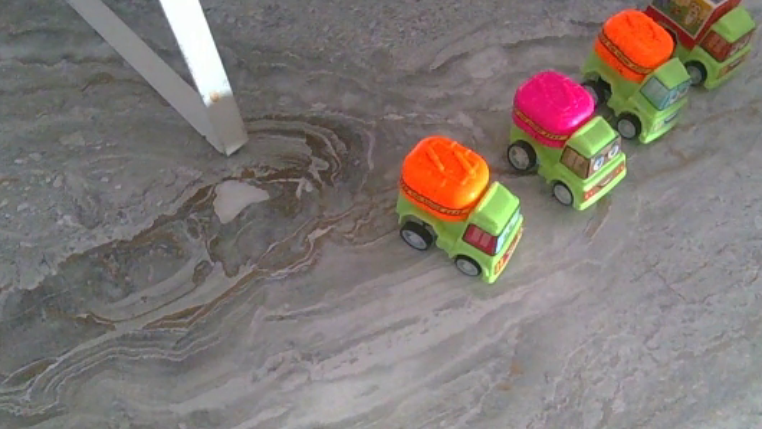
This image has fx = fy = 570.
With respect to the picture, does the orange-topped green truck @ (460, 212) head down or up to reach the magenta-topped car @ (559, 140)?
Answer: Up
Does the orange-topped green truck @ (460, 212) have a width below 8cm?
Answer: Yes
Does the magenta-topped car @ (559, 140) measure less than 1.5cm in width?
Answer: No
